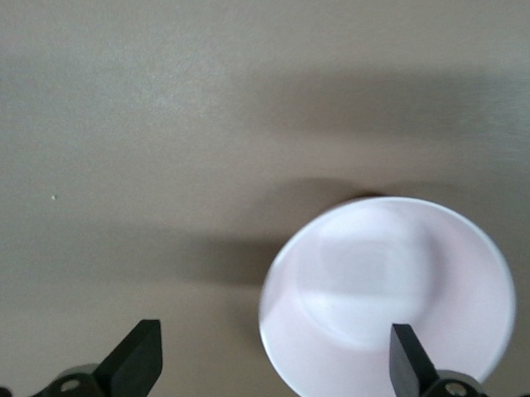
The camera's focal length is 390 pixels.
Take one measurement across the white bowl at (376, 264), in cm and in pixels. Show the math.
Real size ≈ 12.1 cm
Edges: (268, 352), (501, 256)
Apparent size = √((501 − 268)² + (352 − 256)²) = 252 px
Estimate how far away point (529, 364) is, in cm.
23.4
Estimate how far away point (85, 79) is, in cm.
19.3
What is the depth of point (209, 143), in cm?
20.0
